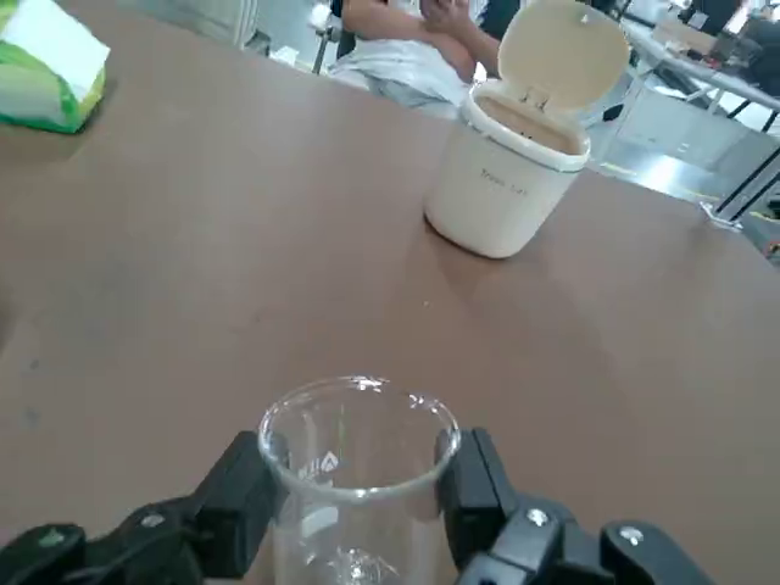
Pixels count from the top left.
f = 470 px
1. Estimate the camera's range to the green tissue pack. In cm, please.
39.2
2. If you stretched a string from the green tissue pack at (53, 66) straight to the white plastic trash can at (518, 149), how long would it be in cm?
40.0
